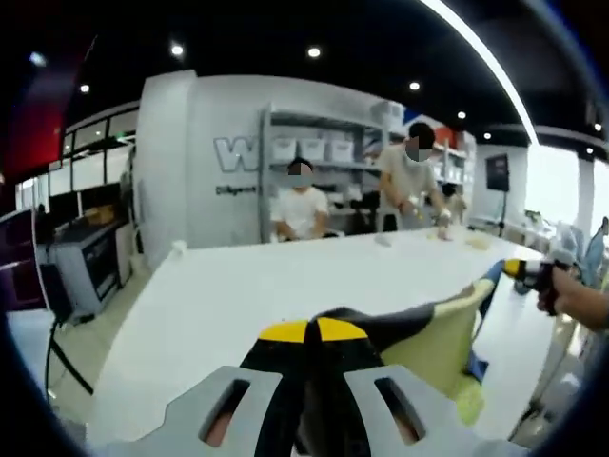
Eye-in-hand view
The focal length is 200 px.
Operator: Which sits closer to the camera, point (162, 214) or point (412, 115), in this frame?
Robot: Point (162, 214).
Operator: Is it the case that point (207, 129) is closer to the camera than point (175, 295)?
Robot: No.
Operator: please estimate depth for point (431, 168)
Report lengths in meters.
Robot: ~1.51 m.
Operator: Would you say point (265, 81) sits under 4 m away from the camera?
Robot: Yes.
